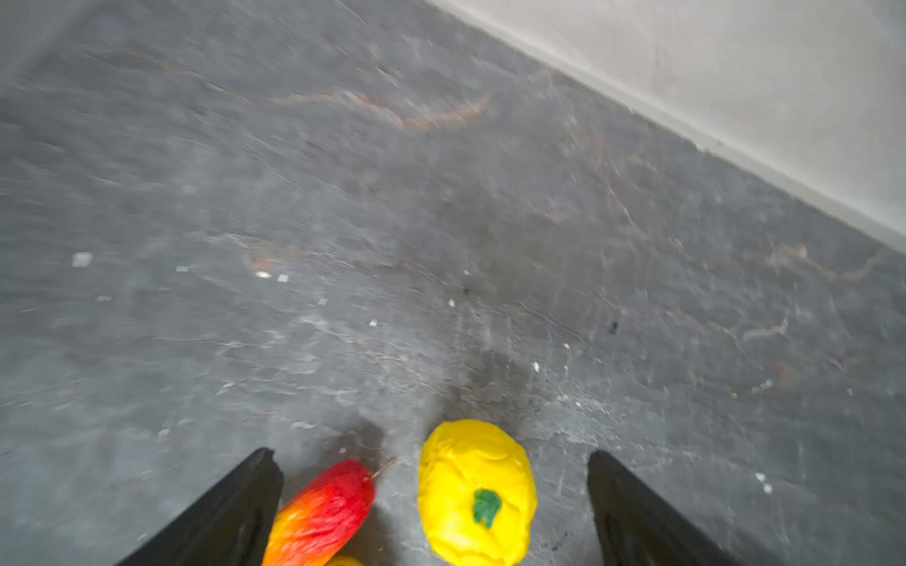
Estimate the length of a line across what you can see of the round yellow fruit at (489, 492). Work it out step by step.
Physical size ≈ 6.0 cm
Endpoints: (418, 492), (535, 492)
Size in pixels = 535 − 418 = 117 px
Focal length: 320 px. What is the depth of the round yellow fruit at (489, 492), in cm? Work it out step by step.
Distance = focal length × physical size / size in pixels = 320 × 6.0 / 117 = 16.4 cm
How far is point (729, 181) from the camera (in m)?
0.27
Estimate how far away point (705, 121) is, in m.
0.26
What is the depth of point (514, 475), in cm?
16.3
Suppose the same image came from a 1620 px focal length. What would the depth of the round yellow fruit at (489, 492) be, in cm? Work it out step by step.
Distance = focal length × physical size / size in pixels = 1620 × 6.0 / 117 = 83.1 cm
